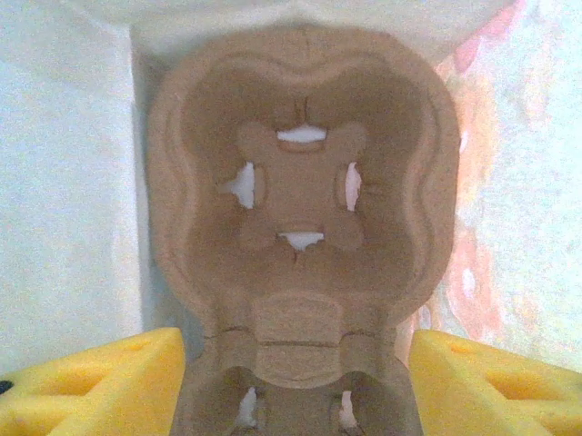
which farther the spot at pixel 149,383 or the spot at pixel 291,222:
spot at pixel 291,222
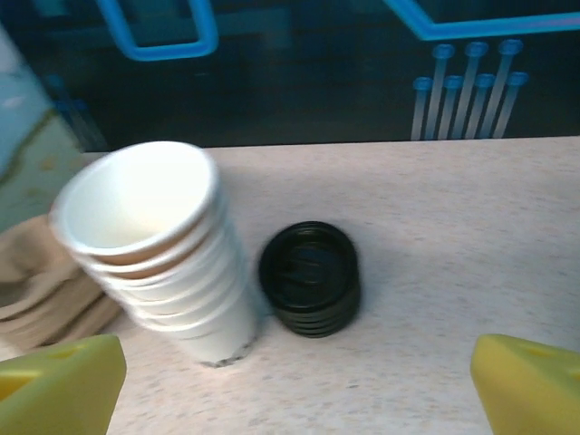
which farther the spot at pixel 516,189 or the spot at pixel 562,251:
spot at pixel 516,189
